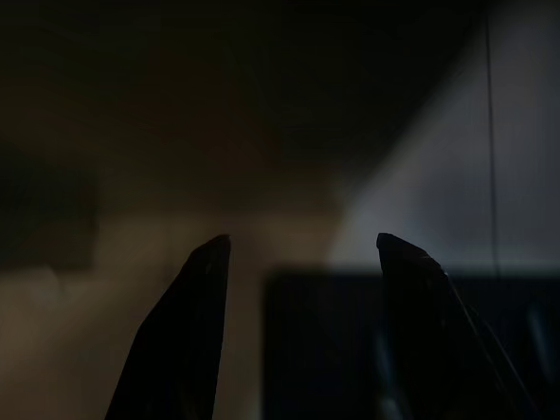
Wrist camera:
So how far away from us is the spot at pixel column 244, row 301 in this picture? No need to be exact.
66 cm
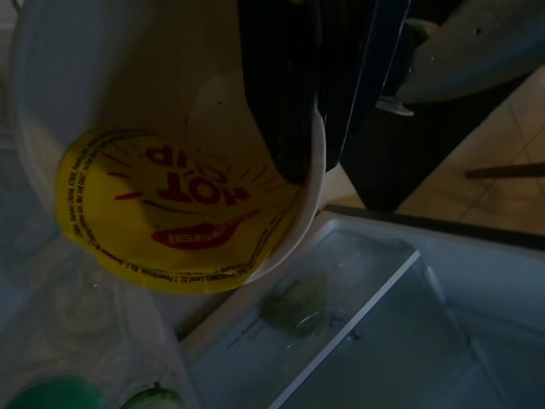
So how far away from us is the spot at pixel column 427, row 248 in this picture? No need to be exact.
49 cm
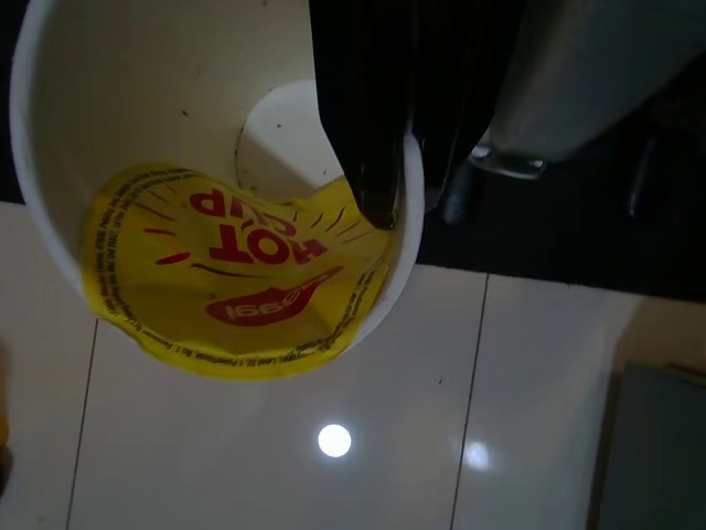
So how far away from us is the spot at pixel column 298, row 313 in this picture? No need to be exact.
10 cm
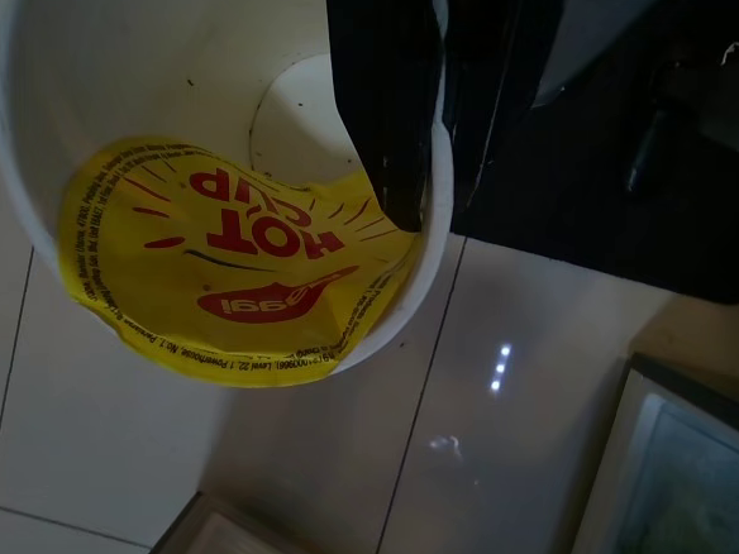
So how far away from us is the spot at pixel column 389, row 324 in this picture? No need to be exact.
9 cm
